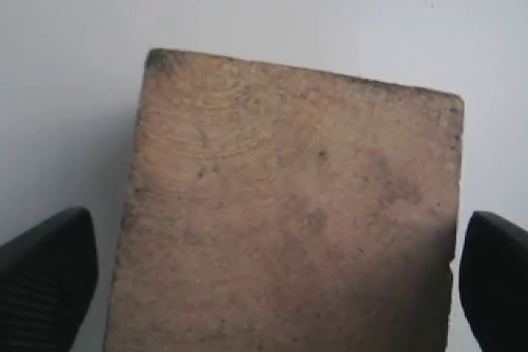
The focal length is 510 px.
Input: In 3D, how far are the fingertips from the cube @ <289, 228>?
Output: 2.2cm
